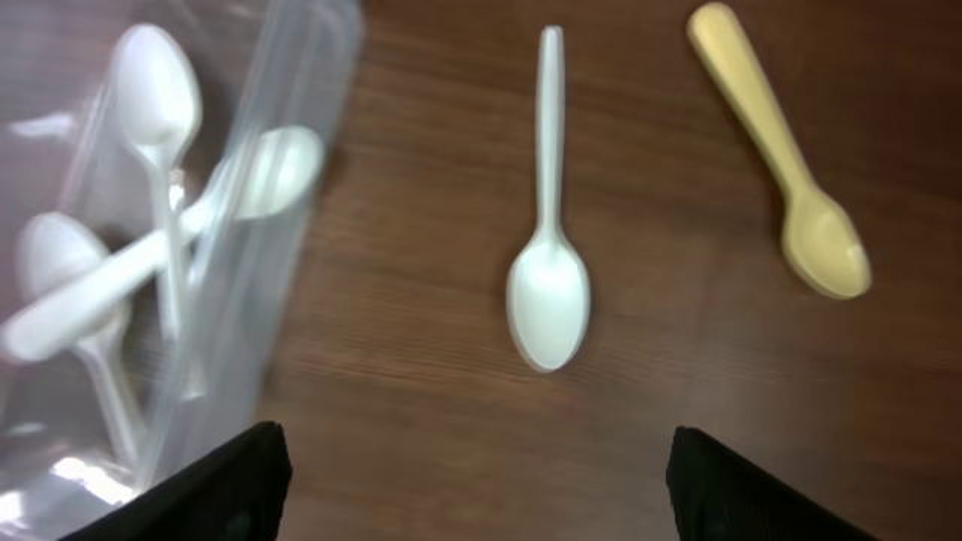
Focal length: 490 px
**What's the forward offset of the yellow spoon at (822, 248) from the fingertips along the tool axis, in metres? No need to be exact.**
0.15 metres

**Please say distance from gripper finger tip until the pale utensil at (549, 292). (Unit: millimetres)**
150 millimetres

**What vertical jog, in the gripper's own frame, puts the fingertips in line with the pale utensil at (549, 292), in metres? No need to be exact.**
0.04 metres down

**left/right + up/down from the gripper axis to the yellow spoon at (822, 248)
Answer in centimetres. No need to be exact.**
17 centimetres to the right, 2 centimetres down

